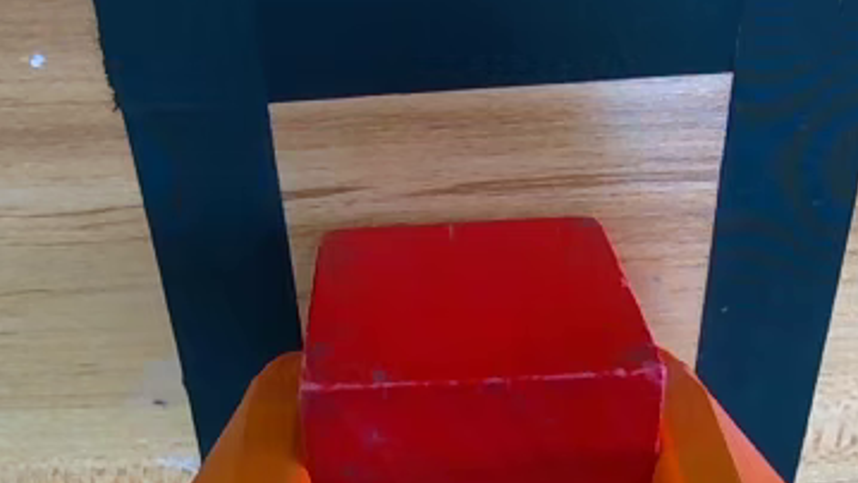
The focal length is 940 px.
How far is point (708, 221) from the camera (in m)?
0.136
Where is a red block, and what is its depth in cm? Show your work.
Pixel: (483, 383)
Opposite edges: (305, 430), (660, 414)
Size in the image = √((660 − 305)² + (430 − 414)²) = 355 px
Real size ≈ 3.9 cm
Distance = focal length × real size ÷ size in the image = 940 × 3.9 ÷ 355 = 10.3 cm
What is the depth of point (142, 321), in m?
0.145
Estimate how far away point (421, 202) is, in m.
0.134
